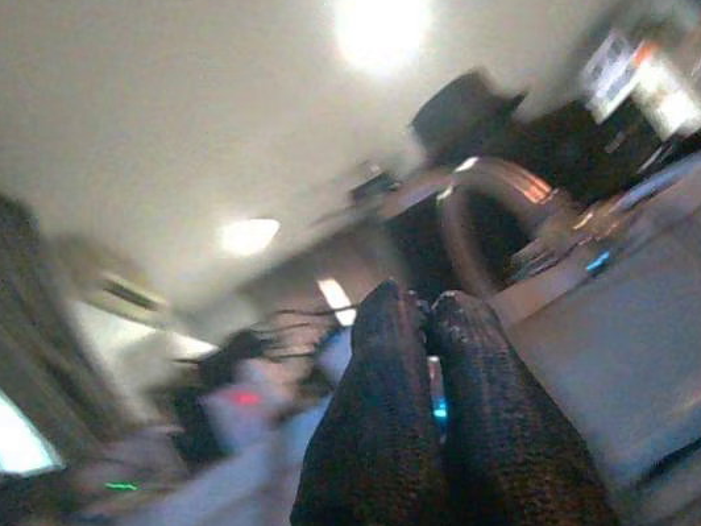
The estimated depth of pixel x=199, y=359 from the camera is 22.4 in.
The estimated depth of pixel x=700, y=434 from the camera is 19.4 in.
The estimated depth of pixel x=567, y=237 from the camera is 11.5 in.
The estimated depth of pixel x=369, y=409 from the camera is 2.5 in.
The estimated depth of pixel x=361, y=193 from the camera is 31.9 in.
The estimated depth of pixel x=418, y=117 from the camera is 29.9 in.
